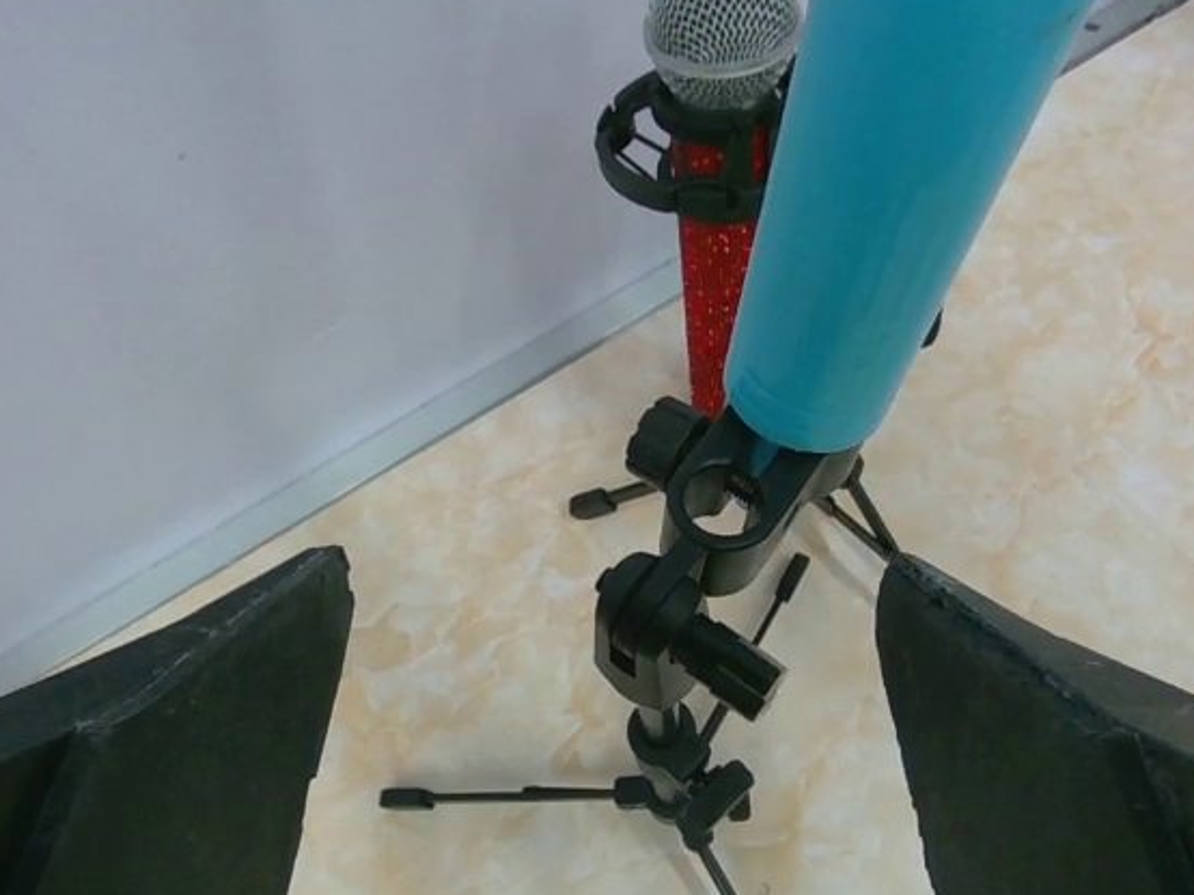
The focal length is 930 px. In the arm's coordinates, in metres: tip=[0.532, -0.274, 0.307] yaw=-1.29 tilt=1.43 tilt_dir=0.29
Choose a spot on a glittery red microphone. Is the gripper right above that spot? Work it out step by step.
Glittery red microphone: pixel (725, 16)
Spot straight below the gripper: (612, 615)
Gap right in the image ≈ 0.034 m
Gap up in the image ≈ 0.208 m
Image right, in the arm's axes = (cos(yaw), sin(yaw)) = (cos(-1.29), sin(-1.29)) = (0.277, -0.961)
Image up, in the arm's axes = (-sin(yaw), cos(yaw)) = (0.961, 0.277)
Move = gap right · image right + gap up · image up = 0.034 · (0.277, -0.961) + 0.208 · (0.961, 0.277) = (0.209, 0.025) m
Target = tip + move = (0.532, -0.274) + (0.209, 0.025) = (0.741, -0.249) m
Length of the move = √(0.209² + 0.025²) = 0.210 m
Lined up (within 0.02 m)? 0.210 ≥ 0.02, so no
